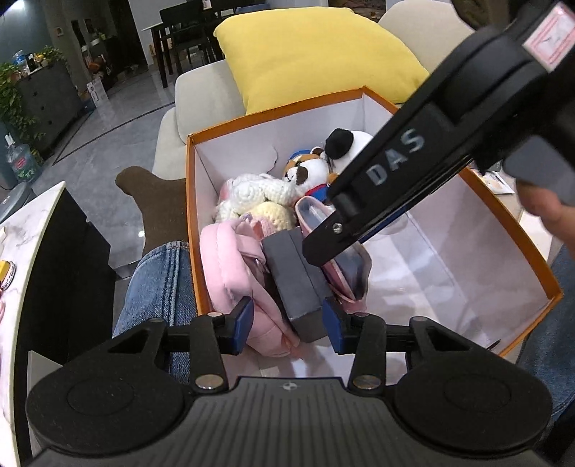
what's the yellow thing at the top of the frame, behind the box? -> a cushion
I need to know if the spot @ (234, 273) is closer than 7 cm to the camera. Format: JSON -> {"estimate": false}
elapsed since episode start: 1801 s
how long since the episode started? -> It's been 1801 s since the episode started.
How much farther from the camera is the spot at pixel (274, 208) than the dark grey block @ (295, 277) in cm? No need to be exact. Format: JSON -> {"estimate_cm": 6}
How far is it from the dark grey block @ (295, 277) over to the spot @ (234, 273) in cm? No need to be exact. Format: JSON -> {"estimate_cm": 5}
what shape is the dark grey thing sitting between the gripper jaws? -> It's a rectangular block.
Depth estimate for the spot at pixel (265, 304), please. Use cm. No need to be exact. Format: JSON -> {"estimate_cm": 17}
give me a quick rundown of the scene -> A black gripper is reaching into an open white box with orange-brown edges, holding some soft toys, pink items and a dark grey block. Behind the box is a light-coloured seat with a yellow cushion, and a room with a grey floor and dark furniture shows at the upper left.
